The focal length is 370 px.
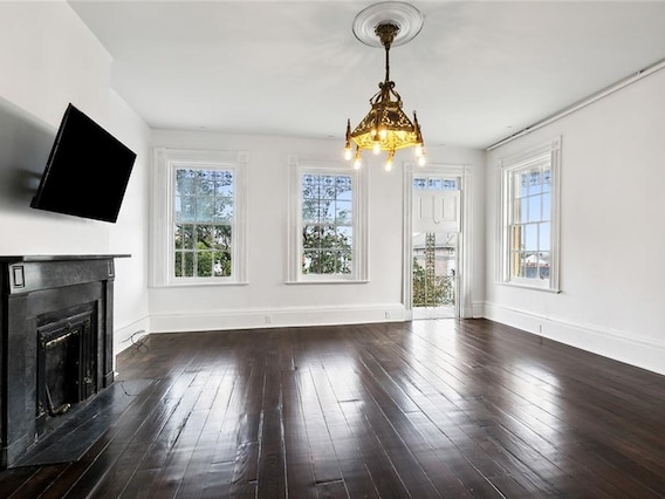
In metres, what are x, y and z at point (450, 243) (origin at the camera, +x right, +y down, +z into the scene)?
(2.14, -0.11, 6.62)

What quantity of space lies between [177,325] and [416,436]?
4167mm

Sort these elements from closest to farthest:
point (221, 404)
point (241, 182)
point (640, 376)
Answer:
1. point (221, 404)
2. point (640, 376)
3. point (241, 182)

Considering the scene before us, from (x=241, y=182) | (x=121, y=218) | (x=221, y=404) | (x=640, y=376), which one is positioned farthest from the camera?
(x=241, y=182)

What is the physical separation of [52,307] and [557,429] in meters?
3.38

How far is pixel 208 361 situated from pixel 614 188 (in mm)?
4746

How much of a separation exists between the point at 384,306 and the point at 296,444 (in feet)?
12.9

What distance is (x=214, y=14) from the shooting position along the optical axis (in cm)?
276

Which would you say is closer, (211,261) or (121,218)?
(121,218)

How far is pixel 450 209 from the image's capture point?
6.32 metres

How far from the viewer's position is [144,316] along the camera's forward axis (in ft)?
17.0

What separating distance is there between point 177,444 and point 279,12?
2999mm

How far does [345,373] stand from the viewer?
138 inches

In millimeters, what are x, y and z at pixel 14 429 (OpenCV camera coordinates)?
(-1724, 978, 2061)

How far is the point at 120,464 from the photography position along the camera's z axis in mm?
2058

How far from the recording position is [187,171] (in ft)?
18.3

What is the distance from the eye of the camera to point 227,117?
193 inches

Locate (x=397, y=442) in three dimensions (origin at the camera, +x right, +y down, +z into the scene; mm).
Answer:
(397, 1171, 2228)

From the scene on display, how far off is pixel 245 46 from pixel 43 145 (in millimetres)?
1706

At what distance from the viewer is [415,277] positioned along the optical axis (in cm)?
661

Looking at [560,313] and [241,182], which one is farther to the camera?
[241,182]

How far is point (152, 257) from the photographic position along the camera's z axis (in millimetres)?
5360

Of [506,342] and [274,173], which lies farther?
[274,173]
